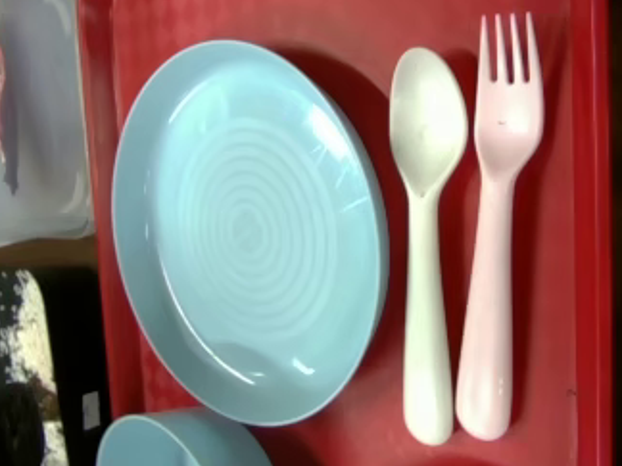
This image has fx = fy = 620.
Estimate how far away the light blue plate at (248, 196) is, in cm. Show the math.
Real size ~ 18.0 cm
Edges: (250, 45), (250, 422)
Apparent size = 422 - 45 = 377 px
Distance from the camera = focal length * real size / apparent size = 620 * 18.0 / 377 = 29.6 cm
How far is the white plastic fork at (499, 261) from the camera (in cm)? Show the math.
Real size ~ 15.5 cm
Edges: (488, 440), (515, 17)
Apparent size = sqrt((515 - 488)**2 + (440 - 17)**2) = 424 px
Distance from the camera = focal length * real size / apparent size = 620 * 15.5 / 424 = 22.7 cm
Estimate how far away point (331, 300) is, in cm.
28.2
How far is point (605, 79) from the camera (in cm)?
19.2
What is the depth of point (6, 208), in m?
0.358
